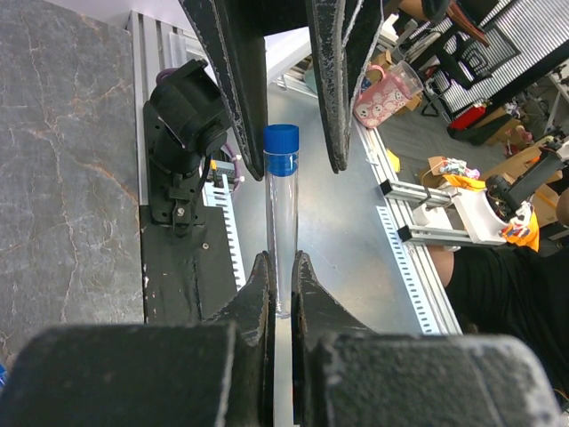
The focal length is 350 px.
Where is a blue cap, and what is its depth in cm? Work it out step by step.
Pixel: (281, 137)
Edge pixels: (264, 138), (299, 138)
Apparent size = 299 - 264 = 35 px
Actual size ≈ 1.2 cm
Depth = focal length · actual size / apparent size = 350 · 1.2 / 35 = 12.0 cm
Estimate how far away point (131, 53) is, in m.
0.54
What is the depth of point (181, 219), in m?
0.44
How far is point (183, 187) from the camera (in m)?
0.46
